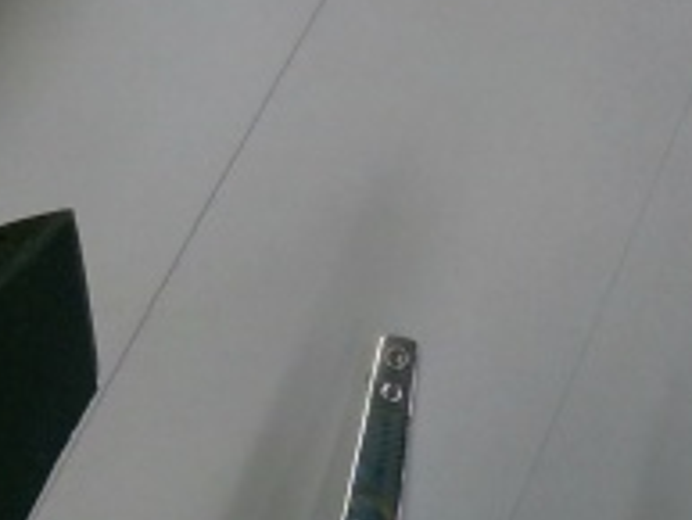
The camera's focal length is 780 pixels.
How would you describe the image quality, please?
Dim and slightly blurry.
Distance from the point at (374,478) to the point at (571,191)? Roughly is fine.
They're about 8 centimeters apart.
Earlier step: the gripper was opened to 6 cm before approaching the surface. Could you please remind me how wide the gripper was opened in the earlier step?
6 cm
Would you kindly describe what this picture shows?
A narrow, shiny metal object with two round details near its end is seen against a plain grey surface with thin diagonal lines, with a dark angular shape at the left edge.
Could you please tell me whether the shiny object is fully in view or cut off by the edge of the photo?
It is cut off by the bottom edge of the photo.
